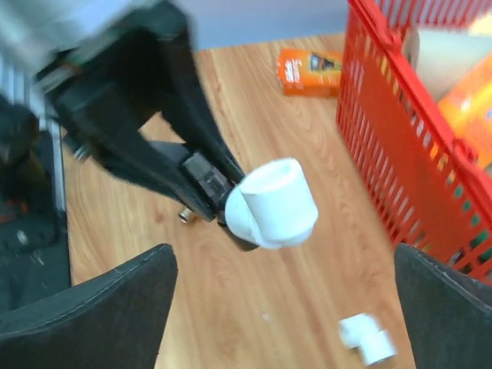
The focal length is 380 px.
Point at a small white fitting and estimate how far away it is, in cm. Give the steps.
Position in the image: (362, 335)
Edge pixels: (354, 316), (377, 362)
Apparent size = √((377 − 354)² + (362 − 316)²) = 51 px
True size ≈ 5.6 cm
Depth = focal length × true size ÷ apparent size = 380 × 5.6 ÷ 51 = 41.7 cm
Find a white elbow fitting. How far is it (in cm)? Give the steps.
Position in the image: (271, 208)
Edge pixels: (254, 170), (283, 246)
Apparent size = √((283 − 254)² + (246 − 170)²) = 81 px
True size ≈ 4.3 cm
Depth = focal length × true size ÷ apparent size = 380 × 4.3 ÷ 81 = 20.2 cm
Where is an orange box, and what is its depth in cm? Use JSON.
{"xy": [308, 68], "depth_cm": 68.4}
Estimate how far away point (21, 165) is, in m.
0.454
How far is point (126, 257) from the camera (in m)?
0.481
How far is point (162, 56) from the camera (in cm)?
19.0
